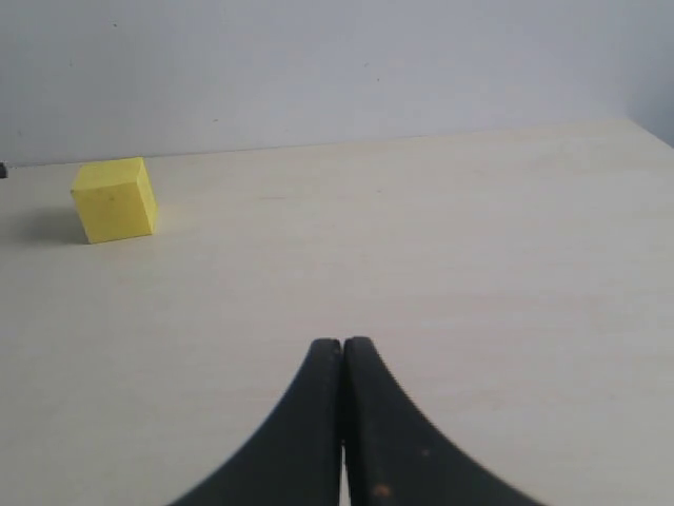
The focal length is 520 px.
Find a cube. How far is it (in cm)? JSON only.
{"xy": [113, 195], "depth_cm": 47.0}
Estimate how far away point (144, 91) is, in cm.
62.3
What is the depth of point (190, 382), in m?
0.339
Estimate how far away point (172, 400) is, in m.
0.327
